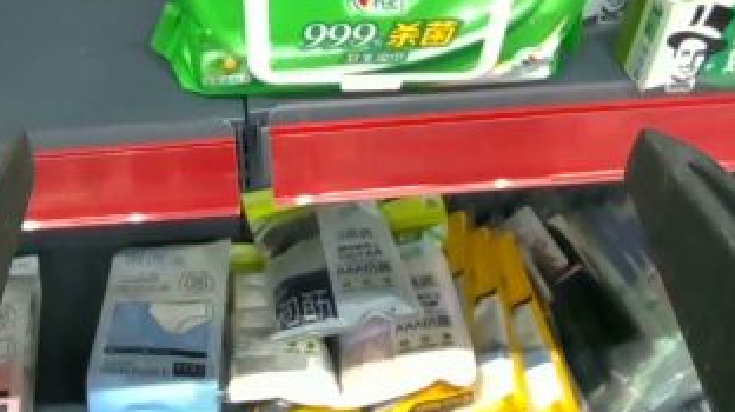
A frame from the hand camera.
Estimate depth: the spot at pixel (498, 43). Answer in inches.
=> 11.9 in.
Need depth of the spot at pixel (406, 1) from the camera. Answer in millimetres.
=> 281 mm.
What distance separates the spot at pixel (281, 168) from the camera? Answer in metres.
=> 0.310 m.
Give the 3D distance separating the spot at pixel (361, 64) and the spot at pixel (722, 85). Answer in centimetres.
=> 14.5 cm.
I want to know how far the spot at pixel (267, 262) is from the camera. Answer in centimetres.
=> 71.1 cm.
